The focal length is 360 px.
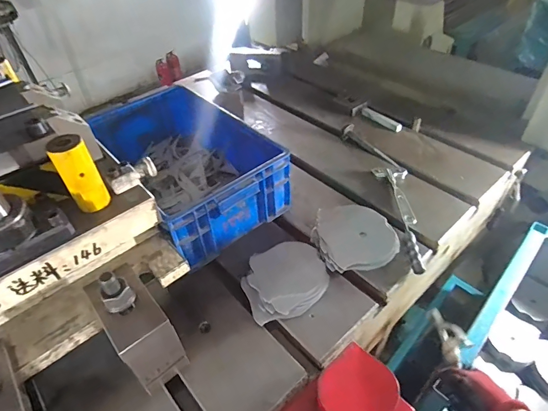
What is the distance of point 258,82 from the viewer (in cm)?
150.5

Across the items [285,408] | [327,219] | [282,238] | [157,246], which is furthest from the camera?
[282,238]

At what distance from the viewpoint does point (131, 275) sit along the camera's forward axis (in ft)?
1.98

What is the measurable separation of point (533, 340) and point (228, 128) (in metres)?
1.09

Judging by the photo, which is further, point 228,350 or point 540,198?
point 540,198

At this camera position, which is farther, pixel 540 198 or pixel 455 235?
pixel 540 198

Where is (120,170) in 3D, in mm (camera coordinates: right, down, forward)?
(-260, -60, 614)

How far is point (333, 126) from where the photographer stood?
120.1cm

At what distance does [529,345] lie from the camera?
1.06 meters

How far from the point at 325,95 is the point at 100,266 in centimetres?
111.2

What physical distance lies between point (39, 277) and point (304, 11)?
64.27 inches

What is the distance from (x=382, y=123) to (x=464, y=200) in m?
0.38

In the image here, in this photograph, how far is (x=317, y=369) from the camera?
68.3 cm

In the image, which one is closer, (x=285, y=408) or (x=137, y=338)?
(x=137, y=338)

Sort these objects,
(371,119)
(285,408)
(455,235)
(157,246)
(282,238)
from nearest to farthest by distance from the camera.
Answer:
(285,408)
(157,246)
(282,238)
(455,235)
(371,119)

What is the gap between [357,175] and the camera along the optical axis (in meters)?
1.02

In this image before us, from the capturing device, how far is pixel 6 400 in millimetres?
477

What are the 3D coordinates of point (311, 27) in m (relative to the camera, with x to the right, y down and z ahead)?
(0.185, -0.877, 1.778)

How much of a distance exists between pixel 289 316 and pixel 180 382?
0.23 metres

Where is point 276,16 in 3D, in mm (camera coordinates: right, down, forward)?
(12, -885, 1689)

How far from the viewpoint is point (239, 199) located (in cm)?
77.0

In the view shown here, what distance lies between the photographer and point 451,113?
4.491ft

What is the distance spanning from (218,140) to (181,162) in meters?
0.12
